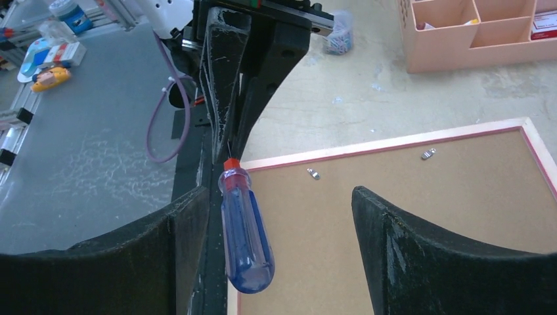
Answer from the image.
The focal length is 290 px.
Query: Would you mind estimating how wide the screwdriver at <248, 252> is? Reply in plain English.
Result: 19 millimeters wide.
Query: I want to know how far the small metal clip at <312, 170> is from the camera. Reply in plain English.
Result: It's 434 millimeters away.
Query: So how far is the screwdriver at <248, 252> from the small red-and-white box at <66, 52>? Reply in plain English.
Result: Approximately 869 millimeters.
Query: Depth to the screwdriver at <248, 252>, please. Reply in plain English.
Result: About 114 millimeters from the camera.
